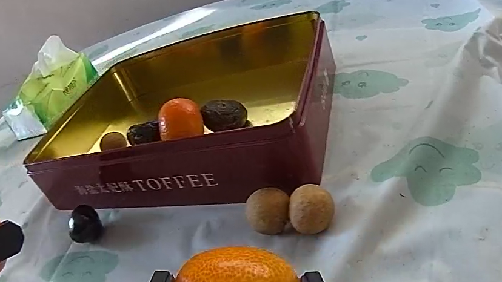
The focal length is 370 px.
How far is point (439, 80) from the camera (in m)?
0.242
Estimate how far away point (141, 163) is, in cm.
22.4
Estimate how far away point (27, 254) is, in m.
0.268
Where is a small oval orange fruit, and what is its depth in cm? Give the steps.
Location: (178, 117)
Edges: (158, 121), (200, 114)
Size in the image = √((200 − 158)² + (121 − 114)²) = 43 px
True size ≈ 3.2 cm
Depth = focal length × true size ÷ size in the image = 370 × 3.2 ÷ 43 = 27.5 cm
